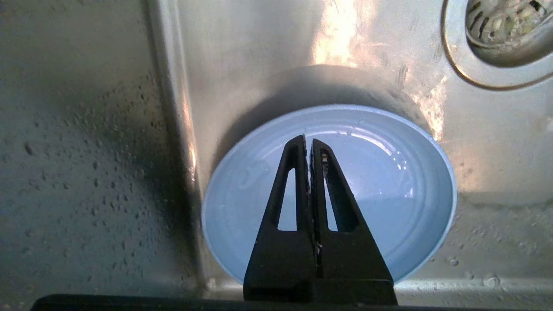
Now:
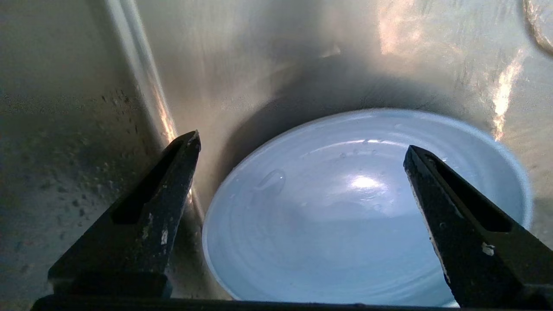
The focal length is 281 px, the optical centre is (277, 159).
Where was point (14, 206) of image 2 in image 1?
[92, 135]
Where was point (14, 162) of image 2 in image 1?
[96, 106]
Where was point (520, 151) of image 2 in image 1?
[453, 152]
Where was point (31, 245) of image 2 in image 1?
[96, 167]
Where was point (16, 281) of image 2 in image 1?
[87, 187]
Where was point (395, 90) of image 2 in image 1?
[360, 96]
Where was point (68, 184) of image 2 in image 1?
[119, 132]
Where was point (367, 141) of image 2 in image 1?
[339, 132]
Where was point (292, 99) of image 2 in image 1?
[284, 97]
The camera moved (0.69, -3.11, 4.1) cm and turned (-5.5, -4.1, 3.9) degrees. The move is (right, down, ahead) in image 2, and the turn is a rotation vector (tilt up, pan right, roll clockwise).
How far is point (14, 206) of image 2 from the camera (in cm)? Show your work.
Match in image 1: (92, 135)
Lens distortion: small
With the camera's turn undone = (92, 135) rotated by (5.5, 4.1, -3.9) degrees = (116, 121)
Parallax in x = 116 − 14 = 102 px
Pixels from centre = 116 − 277 = -161 px
Depth = (focal length × move right − pixels from centre × move ahead) / parallax = (281 × 0.69 − (-161) × 4.1) / 102 = (193.89 − (-660.1)) / 102 = 853.99 / 102 = 8.4 cm
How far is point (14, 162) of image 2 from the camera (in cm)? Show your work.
Match in image 1: (96, 106)
Lens distortion: small
With the camera's turn undone = (96, 106) rotated by (5.5, 4.1, -3.9) degrees = (116, 92)
Parallax in x = 116 − 14 = 102 px
Pixels from centre = 116 − 277 = -161 px
Depth = (focal length × move right − pixels from centre × move ahead) / parallax = (281 × 0.69 − (-161) × 4.1) / 102 = (193.89 − (-660.1)) / 102 = 853.99 / 102 = 8.4 cm
